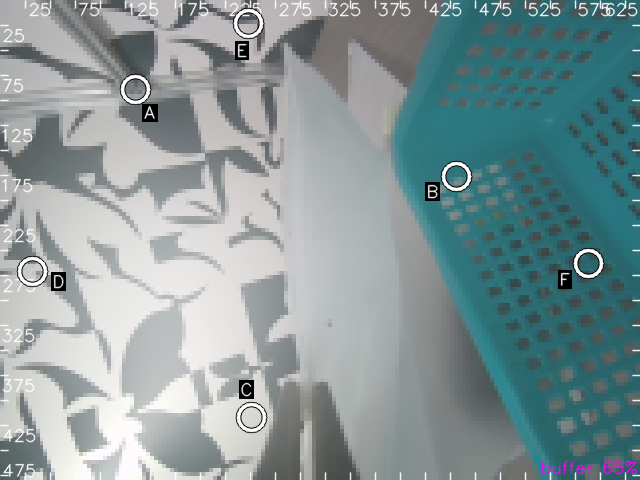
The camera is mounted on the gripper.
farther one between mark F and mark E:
Mark E.
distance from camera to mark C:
716 mm.
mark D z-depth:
578 mm.
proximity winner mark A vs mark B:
Mark B.
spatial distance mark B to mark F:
96 mm.
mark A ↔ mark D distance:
435 mm.
